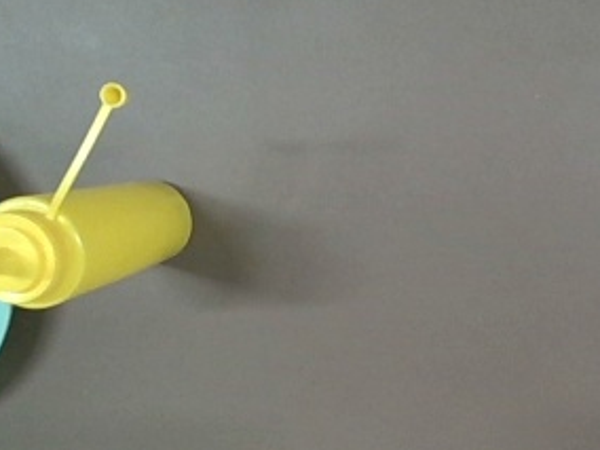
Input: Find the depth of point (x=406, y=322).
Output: About 18.8 in
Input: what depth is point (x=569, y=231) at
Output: About 17.8 in
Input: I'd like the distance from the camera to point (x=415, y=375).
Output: About 18.9 in
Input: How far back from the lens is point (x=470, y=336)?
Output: About 18.5 in
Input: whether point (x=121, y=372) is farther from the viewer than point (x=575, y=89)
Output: Yes
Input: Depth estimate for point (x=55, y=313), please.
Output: About 20.6 in
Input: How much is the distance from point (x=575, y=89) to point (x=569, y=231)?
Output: About 3.1 in
